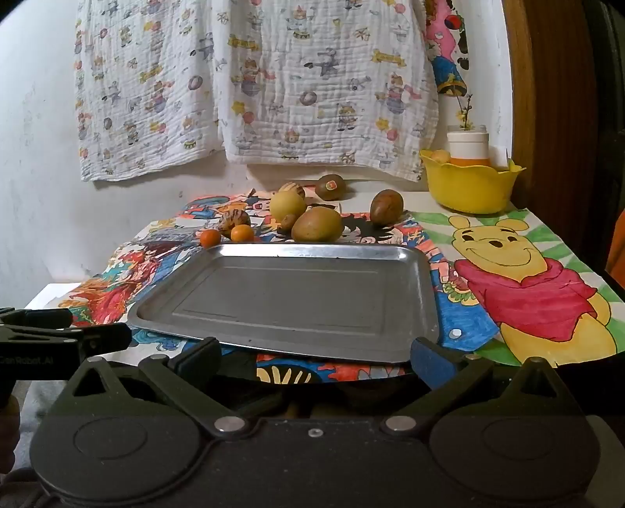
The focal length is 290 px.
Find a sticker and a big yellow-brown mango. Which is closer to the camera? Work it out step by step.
Sticker: at (330, 187), depth: about 58.6 cm
Big yellow-brown mango: at (317, 224), depth: about 38.9 cm
Compare the depths: 38.9 < 58.6
Closer to the camera: big yellow-brown mango
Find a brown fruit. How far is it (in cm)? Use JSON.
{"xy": [386, 207], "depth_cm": 44.7}
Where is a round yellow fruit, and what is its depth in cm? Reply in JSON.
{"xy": [288, 204], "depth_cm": 47.9}
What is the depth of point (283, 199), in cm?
48.3
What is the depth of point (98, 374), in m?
0.07
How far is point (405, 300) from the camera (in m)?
0.28
